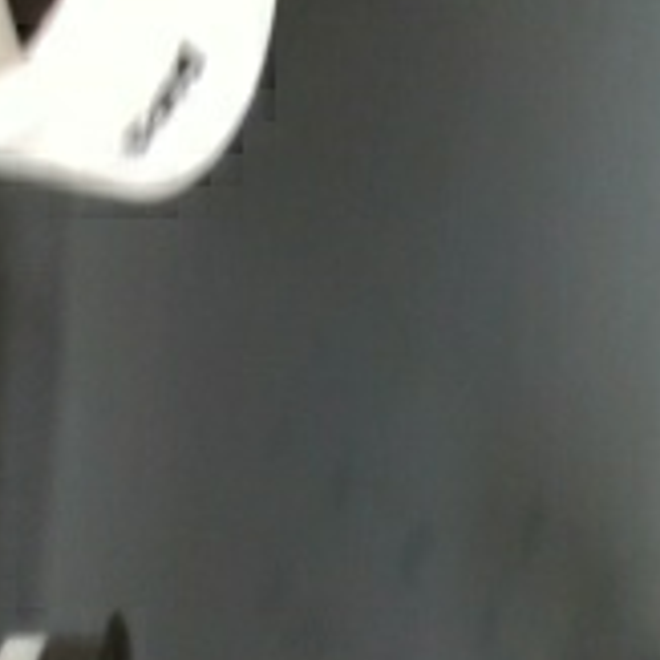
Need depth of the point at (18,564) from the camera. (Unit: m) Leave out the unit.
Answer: 0.226
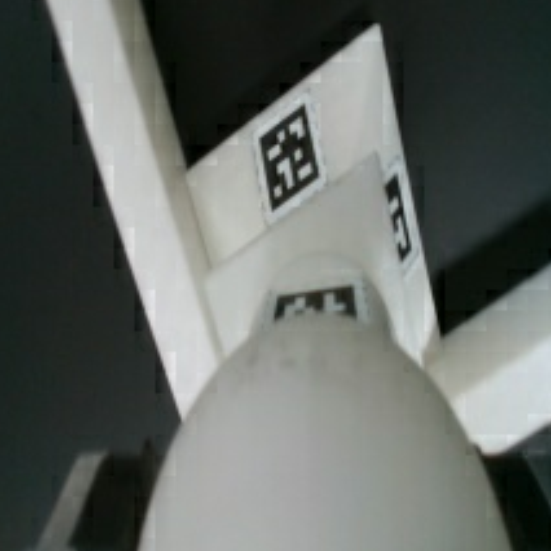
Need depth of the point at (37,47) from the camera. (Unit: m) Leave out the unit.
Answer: 0.178
